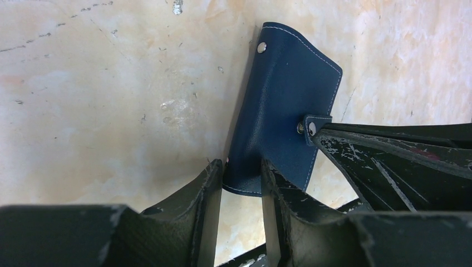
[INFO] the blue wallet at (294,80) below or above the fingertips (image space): Above
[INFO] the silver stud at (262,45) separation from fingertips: 74 mm
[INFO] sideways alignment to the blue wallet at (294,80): Right by 35 mm
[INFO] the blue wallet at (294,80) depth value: 157 mm
